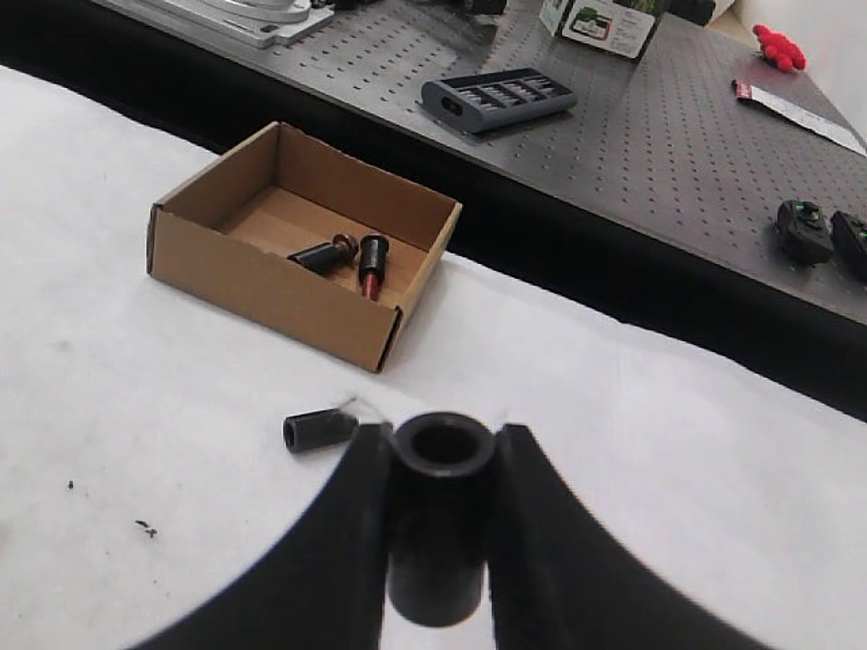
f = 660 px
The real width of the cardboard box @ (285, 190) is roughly 15.4 cm.
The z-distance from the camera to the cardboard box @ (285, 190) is 51.4 cm.
